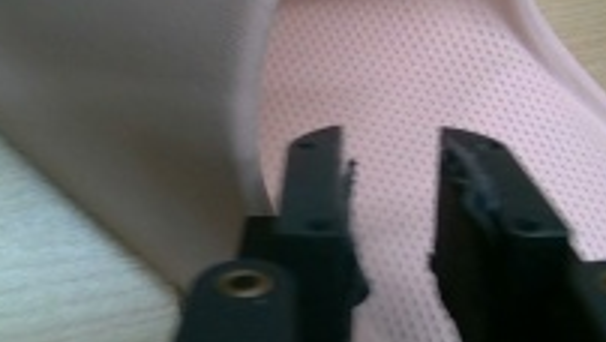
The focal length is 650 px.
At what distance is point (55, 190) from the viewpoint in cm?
13.3

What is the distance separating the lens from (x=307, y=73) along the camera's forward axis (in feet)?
0.51

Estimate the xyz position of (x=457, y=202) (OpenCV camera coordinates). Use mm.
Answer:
(22, 4, 91)

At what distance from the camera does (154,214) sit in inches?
4.20

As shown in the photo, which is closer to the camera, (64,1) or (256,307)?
(256,307)

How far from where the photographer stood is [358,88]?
15.6cm

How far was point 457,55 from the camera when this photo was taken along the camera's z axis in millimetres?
165

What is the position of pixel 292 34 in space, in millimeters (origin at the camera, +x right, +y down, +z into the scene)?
(-2, -33, 156)

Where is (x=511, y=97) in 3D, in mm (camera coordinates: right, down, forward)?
(54, -19, 166)

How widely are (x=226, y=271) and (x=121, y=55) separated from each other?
0.154ft

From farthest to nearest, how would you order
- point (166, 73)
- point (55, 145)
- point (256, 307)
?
point (55, 145) → point (166, 73) → point (256, 307)

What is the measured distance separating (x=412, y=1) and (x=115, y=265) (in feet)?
0.32

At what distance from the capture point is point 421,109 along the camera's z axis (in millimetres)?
158

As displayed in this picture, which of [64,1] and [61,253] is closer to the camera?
[64,1]

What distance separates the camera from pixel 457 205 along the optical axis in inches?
3.59

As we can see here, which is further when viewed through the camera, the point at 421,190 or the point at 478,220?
the point at 421,190

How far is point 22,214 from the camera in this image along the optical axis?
0.13 meters

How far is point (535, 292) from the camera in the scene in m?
0.08

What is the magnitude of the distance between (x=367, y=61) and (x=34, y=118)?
77mm

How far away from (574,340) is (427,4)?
11.5cm

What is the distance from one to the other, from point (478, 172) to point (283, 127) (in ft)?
0.20

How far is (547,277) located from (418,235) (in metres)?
0.06

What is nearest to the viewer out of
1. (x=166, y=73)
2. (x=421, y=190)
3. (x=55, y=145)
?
(x=166, y=73)
